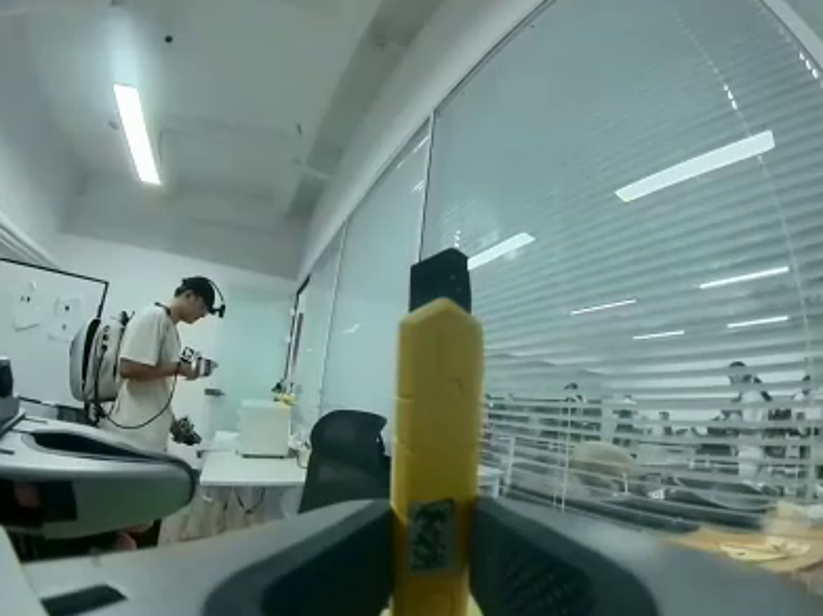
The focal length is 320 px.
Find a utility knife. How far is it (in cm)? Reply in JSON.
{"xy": [438, 484], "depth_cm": 9.6}
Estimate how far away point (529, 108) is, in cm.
68.8
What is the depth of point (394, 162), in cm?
145.2
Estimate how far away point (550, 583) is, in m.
0.063
